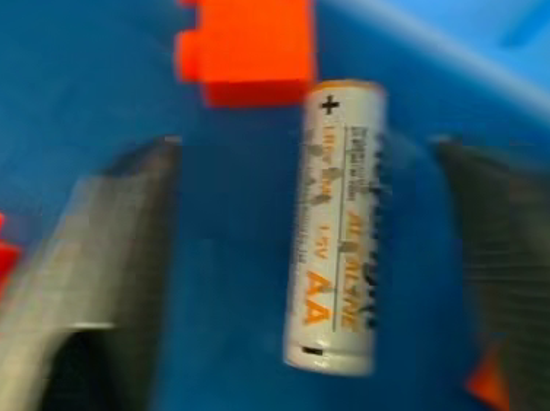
Input: For a person standing opposite the camera and facing it, which side of the battery near column 334, row 261 is the orange brick near column 250, row 56 on from their point of view, right or left?
Output: right
Input: If this photo were printed on thin paper and viewed through the back against a light, would the orange brick near column 250, row 56 appear to the left or right of the battery near column 334, row 261?
Output: right
Input: If the robot collected items in top-down order as shown in the photo, which of the battery near column 334, row 261 or the orange brick near column 250, row 56 would be collected earlier?
Output: the orange brick
